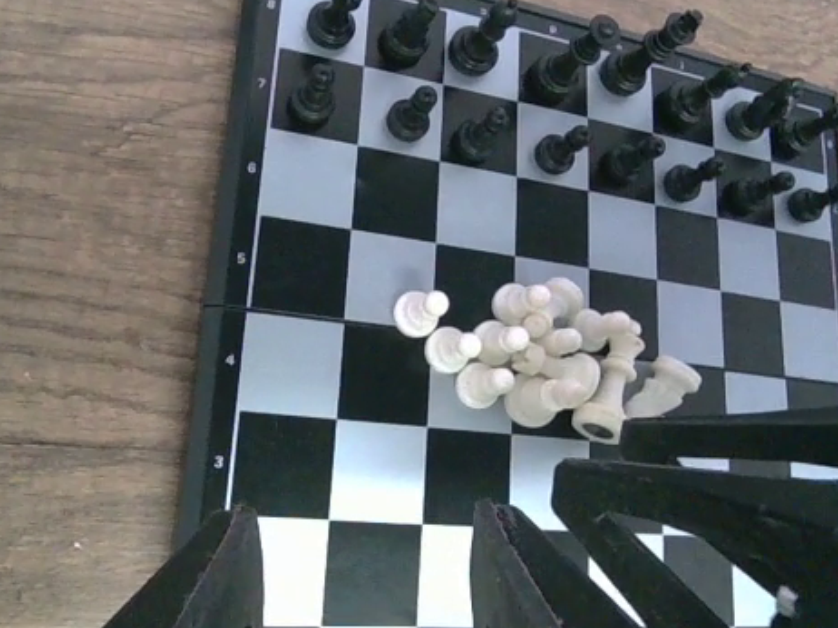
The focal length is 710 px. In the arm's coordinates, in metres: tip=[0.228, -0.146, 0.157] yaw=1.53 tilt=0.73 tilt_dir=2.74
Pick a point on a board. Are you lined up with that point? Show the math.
Board: at (327, 429)
Going straight down, the gripper lands at: (239, 501)
Gap right in the image ≈ 0.028 m
Gap up in the image ≈ 0.022 m
Image right, in the arm's axes = (cos(yaw), sin(yaw)) = (cos(1.53), sin(1.53)) = (0.041, 0.999)
Image up, in the arm's axes = (-sin(yaw), cos(yaw)) = (-0.999, 0.041)
Move = gap right × image right + gap up × image up = 0.028 × (0.041, 0.999) + 0.022 × (-0.999, 0.041) = (-0.021, 0.029) m
Target = tip + move = (0.228, -0.146) + (-0.021, 0.029) = (0.207, -0.117) m
Distance to move = √((-0.021)² + 0.029²) = 0.036 m
Lined up (within 0.02 m)? 0.036 ≥ 0.02, so no
